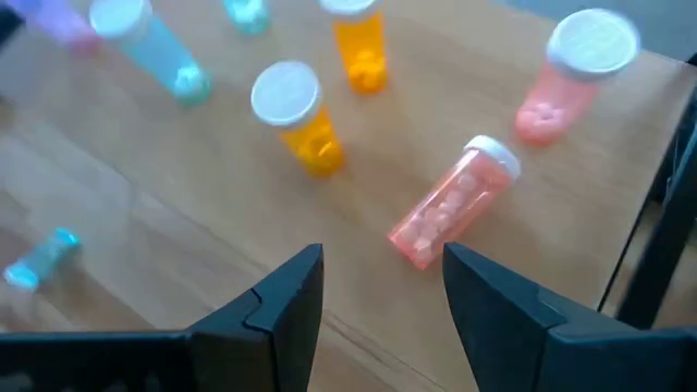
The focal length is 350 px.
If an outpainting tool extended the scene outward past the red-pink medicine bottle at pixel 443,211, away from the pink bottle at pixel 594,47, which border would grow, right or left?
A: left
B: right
A
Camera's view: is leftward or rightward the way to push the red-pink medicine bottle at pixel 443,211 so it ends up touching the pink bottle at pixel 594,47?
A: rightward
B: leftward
A
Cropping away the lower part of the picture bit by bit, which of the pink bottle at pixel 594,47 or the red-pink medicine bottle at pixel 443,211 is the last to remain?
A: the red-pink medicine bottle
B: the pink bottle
B
